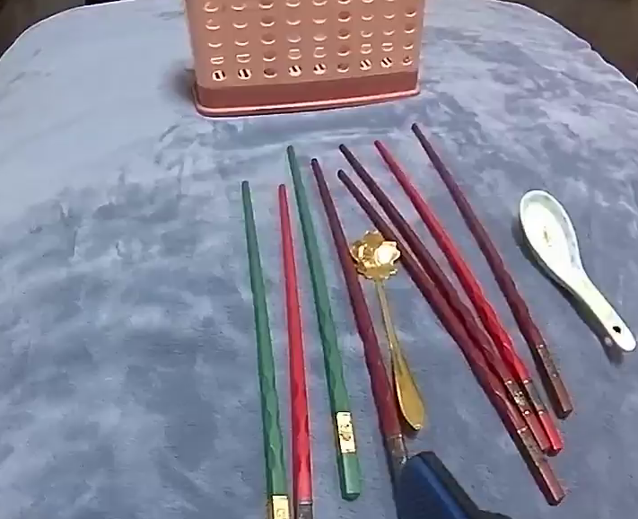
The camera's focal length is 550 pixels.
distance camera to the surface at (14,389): 9 inches
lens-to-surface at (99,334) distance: 10 inches
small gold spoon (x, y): (409,402)
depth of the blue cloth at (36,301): 10 inches
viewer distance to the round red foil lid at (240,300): Round red foil lid not visible
